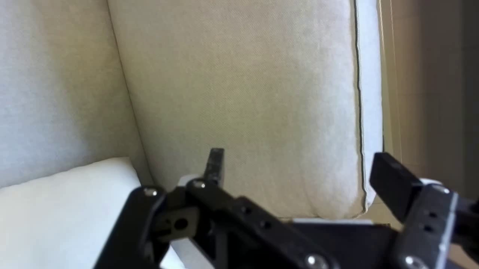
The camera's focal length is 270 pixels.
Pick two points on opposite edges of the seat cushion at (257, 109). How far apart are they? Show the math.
Physical size ~ 44.4 cm
Edges: (134, 109), (381, 109)
Size in the image = 381 - 134 = 247 px
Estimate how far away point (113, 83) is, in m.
0.563
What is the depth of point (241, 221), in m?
0.087
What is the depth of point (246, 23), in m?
0.385
